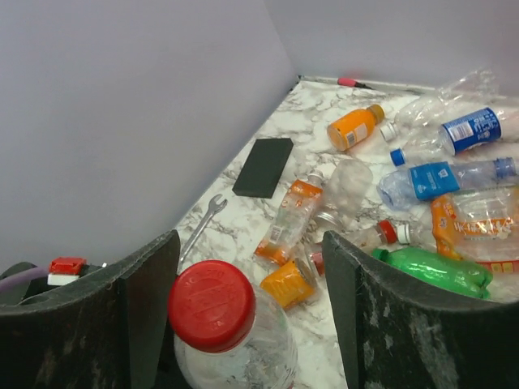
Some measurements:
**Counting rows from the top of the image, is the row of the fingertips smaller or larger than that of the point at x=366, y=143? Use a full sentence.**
The row number is larger for the fingertips.

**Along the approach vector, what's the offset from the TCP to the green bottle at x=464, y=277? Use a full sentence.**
Measured along the approach axis, the fingertips are short of the green bottle by 98 mm.

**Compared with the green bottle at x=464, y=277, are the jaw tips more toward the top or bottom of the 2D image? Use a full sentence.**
The jaw tips are nearer the top of the 2D image than the green bottle at x=464, y=277.

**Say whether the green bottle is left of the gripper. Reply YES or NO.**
NO

